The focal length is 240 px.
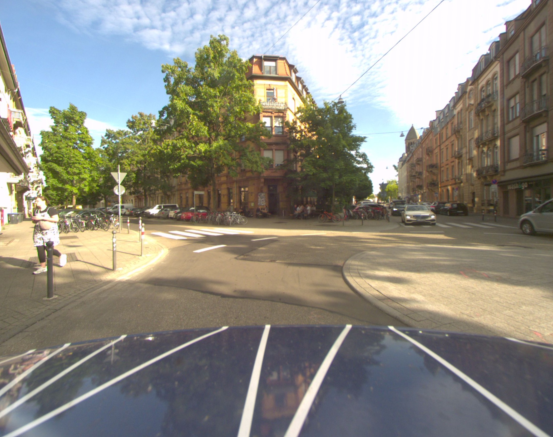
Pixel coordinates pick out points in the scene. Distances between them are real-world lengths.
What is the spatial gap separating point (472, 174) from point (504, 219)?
14909mm

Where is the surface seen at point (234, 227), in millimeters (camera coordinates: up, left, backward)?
(-629, 3242, -18164)

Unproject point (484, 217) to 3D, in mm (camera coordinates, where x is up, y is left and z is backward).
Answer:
(151, -18863, -22660)

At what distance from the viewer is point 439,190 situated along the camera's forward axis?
4482 centimetres

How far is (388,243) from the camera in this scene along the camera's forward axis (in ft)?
31.3

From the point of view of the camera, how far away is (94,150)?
999 inches

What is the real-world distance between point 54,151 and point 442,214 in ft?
136

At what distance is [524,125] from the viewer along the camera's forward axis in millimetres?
19343

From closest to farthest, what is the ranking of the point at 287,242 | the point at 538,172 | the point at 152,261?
the point at 152,261 → the point at 287,242 → the point at 538,172

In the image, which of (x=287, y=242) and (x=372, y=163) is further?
(x=372, y=163)

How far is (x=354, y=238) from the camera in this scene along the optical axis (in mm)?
11096

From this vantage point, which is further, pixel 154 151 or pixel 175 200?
pixel 175 200

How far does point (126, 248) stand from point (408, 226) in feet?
55.7

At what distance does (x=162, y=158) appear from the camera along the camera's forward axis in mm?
21886

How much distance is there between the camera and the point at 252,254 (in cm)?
806

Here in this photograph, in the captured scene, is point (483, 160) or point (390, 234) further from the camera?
point (483, 160)

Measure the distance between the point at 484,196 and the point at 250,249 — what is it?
102 feet

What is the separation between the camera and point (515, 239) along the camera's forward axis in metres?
10.2

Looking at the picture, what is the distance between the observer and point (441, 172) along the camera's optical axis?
143 ft

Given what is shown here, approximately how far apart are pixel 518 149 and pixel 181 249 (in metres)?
28.2

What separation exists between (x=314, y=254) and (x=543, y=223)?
9.87m

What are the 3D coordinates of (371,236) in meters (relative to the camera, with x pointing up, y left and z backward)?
(-0.83, -4.53, -11.77)

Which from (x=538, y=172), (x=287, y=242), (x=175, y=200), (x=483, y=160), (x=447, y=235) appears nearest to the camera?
(x=287, y=242)
